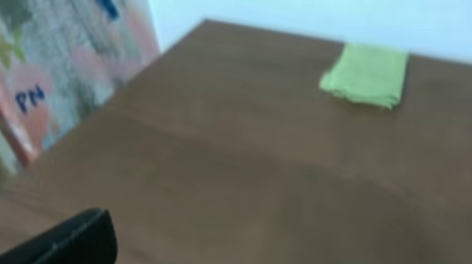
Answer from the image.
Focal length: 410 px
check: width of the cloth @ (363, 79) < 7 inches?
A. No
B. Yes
B
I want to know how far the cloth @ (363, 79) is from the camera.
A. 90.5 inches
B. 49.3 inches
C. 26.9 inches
C
